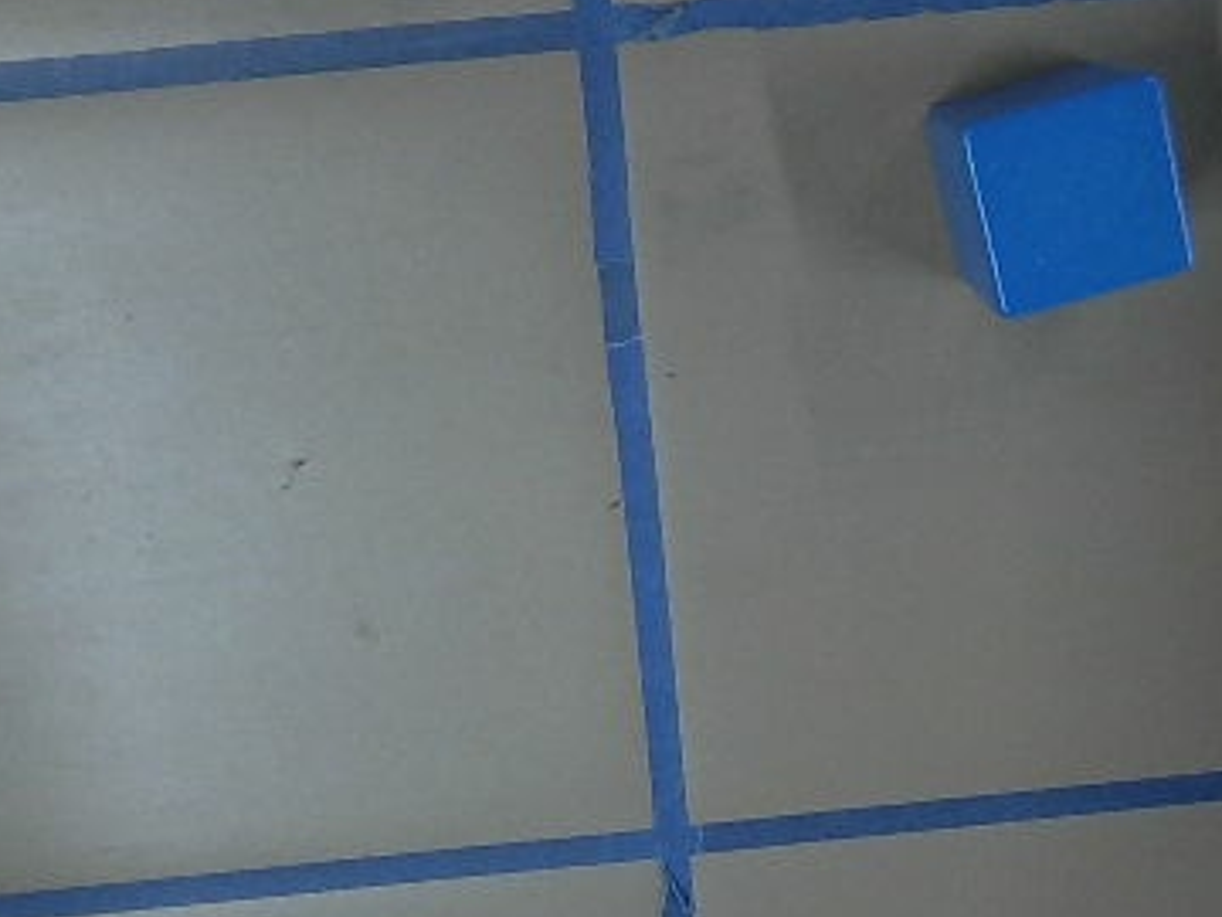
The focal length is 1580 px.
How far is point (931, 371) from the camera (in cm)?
44.1
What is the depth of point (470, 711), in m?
0.463
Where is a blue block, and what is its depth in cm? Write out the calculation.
Position in the image: (1057, 164)
Endpoints: (1035, 81), (1092, 294)
Span in pixels = √((1092 − 1035)² + (294 − 81)²) = 220 px
True span ≈ 5.5 cm
Depth = focal length × true span / span in pixels = 1580 × 5.5 / 220 = 39.5 cm
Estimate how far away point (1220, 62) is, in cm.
42.1
